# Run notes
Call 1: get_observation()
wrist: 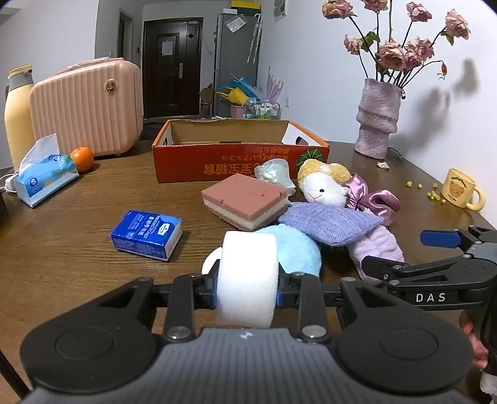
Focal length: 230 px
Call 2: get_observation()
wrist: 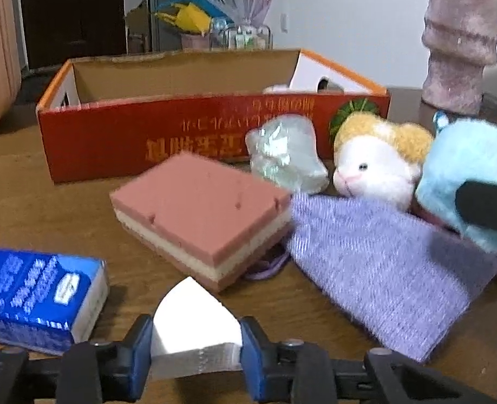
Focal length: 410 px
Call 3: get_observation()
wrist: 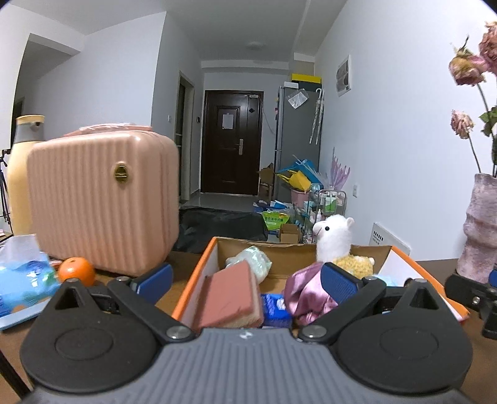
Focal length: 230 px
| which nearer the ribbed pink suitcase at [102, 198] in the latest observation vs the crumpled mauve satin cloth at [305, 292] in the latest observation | The crumpled mauve satin cloth. |
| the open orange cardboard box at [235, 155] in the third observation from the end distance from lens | 395 mm. |
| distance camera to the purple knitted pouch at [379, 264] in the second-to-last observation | 201 mm. |
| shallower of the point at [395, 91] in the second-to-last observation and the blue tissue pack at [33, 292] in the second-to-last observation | The blue tissue pack at [33, 292] in the second-to-last observation. |
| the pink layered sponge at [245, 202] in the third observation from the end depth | 286 mm. |
